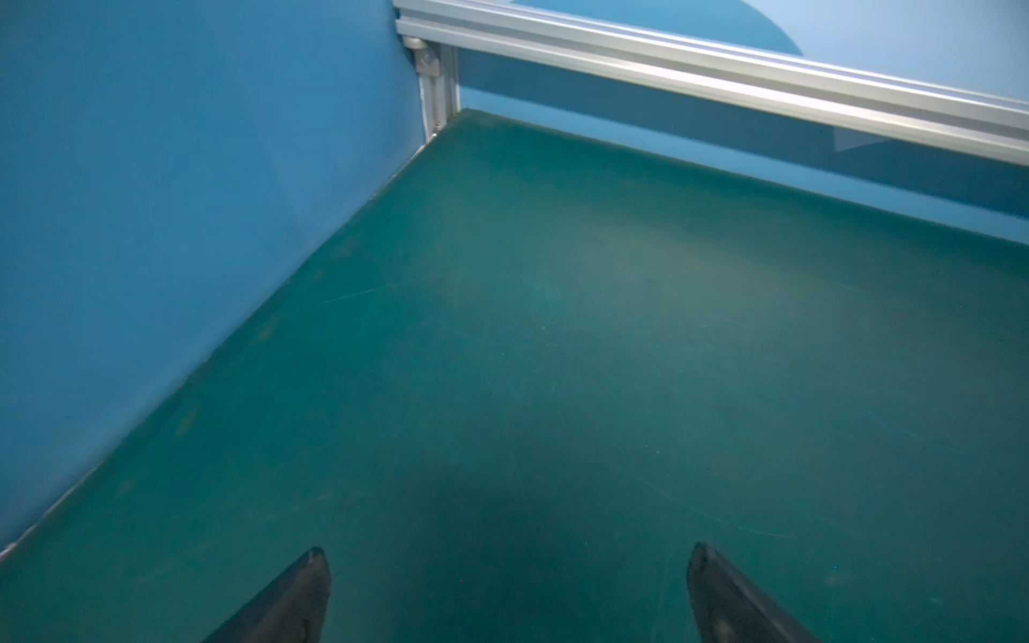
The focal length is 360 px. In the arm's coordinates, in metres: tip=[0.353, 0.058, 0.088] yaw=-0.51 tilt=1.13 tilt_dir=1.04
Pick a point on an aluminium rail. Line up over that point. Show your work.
Aluminium rail: at (724, 73)
Spot straight below the gripper: (496, 592)
Gap right in the image ≈ 0.179 m
Gap up in the image ≈ 0.325 m
Image right, in the arm's axes = (cos(yaw), sin(yaw)) = (cos(-0.51), sin(-0.51)) = (0.873, -0.488)
Image up, in the arm's axes = (-sin(yaw), cos(yaw)) = (0.488, 0.873)
Move = gap right × image right + gap up × image up = 0.179 × (0.873, -0.488) + 0.325 × (0.488, 0.873) = (0.315, 0.196) m
Goal = tip + move = (0.353, 0.058) + (0.315, 0.196) = (0.668, 0.254) m
Distance to move = √(0.315² + 0.196²) = 0.371 m
Lined up to begin with (within 0.02 m)? 0.371 ≥ 0.02, so no
